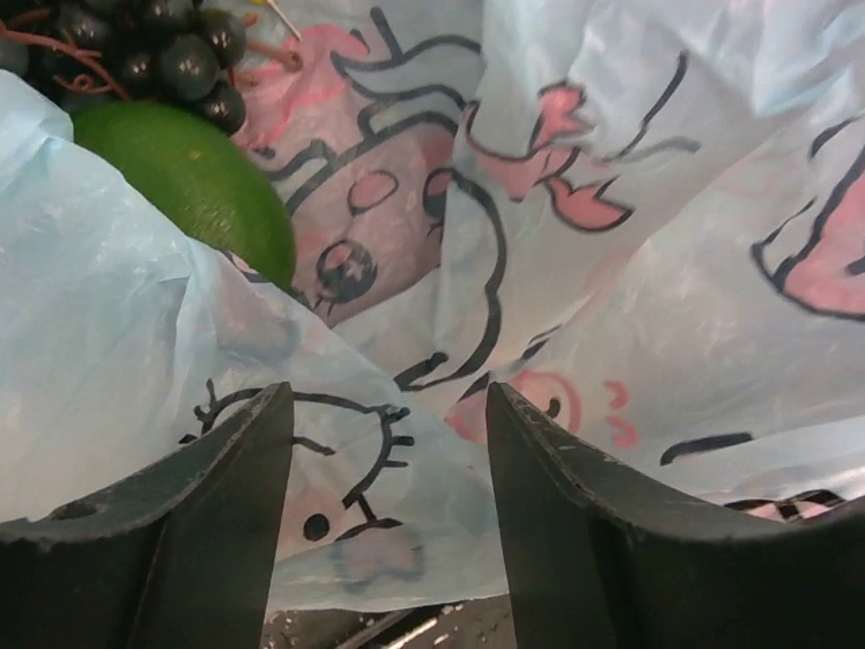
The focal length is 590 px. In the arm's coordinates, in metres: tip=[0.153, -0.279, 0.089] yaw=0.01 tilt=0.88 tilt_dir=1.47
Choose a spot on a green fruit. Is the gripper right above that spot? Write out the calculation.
Green fruit: at (175, 156)
Where the gripper would land: (388, 397)
Gap right in the picture ≈ -0.057 m
Gap up in the picture ≈ 0.068 m
Picture right, in the arm's axes = (cos(yaw), sin(yaw)) = (cos(0.01), sin(0.01)) = (1.000, 0.010)
Picture up, in the arm's axes = (-sin(yaw), cos(yaw)) = (-0.010, 1.000)
Move = gap right · picture right + gap up · picture up = -0.057 · (1.000, 0.010) + 0.068 · (-0.010, 1.000) = (-0.058, 0.067) m
Target = tip + move = (0.153, -0.279) + (-0.058, 0.067) = (0.095, -0.212) m
Distance to move = √((-0.058)² + 0.067²) = 0.089 m
Lined up (within 0.02 m)? 0.089 ≥ 0.02, so no
